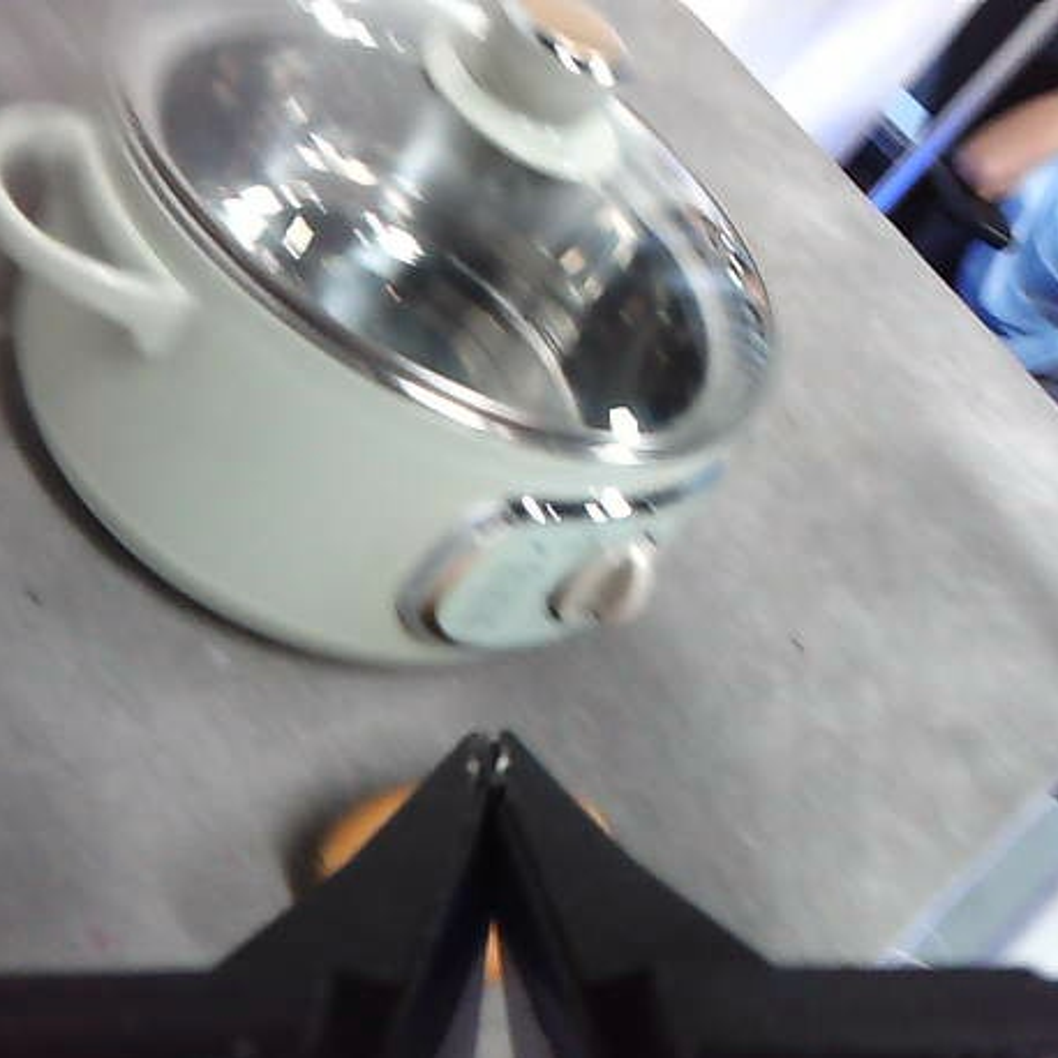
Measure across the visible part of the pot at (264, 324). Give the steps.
Real size ≈ 25.5 cm
Edges: (15, 331), (768, 331)
Size in pixels = 768 − 15 = 753 px
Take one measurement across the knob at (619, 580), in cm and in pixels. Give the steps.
Real size ≈ 3.0 cm
Edges: (564, 580), (652, 580)
Size in pixels = 652 − 564 = 88 px
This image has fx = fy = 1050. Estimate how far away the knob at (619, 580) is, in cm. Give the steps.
Depth = focal length × real size / size in pixels = 1050 × 3.0 / 88 = 35.8 cm
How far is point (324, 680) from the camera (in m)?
0.366
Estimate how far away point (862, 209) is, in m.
0.920
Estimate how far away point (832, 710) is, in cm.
49.7
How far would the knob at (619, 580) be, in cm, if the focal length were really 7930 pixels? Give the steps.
Depth = focal length × real size / size in pixels = 7930 × 3.0 / 88 = 270.3 cm
